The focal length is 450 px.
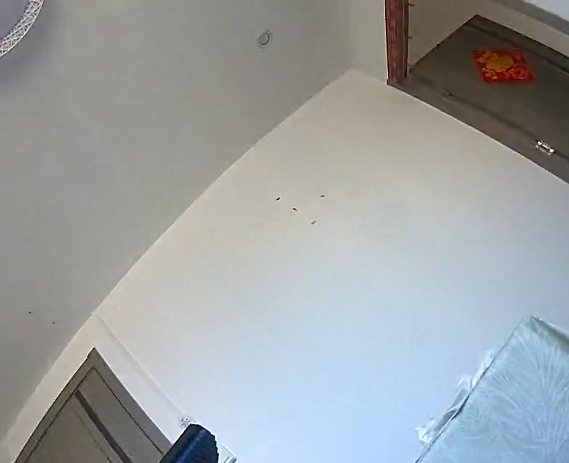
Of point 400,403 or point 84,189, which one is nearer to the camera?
point 400,403

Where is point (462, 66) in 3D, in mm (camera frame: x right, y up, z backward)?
(1010, 1030, -2439)

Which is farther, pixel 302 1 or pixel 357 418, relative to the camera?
pixel 302 1

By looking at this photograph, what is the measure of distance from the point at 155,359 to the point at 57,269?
2.111 ft

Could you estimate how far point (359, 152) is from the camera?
7.677ft

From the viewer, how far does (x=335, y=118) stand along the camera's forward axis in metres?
2.50

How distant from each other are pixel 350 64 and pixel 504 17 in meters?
1.07

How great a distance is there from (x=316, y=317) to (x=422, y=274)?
50.7 cm

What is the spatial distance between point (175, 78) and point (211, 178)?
0.67m

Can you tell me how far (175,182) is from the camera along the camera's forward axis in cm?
223.5

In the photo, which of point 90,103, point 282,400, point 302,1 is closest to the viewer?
point 90,103

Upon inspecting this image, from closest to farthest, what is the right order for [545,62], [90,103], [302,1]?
1. [90,103]
2. [302,1]
3. [545,62]

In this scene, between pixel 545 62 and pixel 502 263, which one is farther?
pixel 545 62

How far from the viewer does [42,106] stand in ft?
4.87

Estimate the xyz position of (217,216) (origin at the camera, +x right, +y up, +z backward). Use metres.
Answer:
(-0.352, 0.082, -2.339)

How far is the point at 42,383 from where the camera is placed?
2159 millimetres

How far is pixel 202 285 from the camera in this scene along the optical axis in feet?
7.10

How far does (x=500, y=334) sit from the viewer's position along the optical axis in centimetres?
169.5

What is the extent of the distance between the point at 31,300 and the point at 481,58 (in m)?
2.79

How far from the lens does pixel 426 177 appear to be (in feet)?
7.12

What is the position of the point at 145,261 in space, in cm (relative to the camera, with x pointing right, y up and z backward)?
(-75.1, -14.0, -232.7)

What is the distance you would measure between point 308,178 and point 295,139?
0.29m

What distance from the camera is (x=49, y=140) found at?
158.1cm
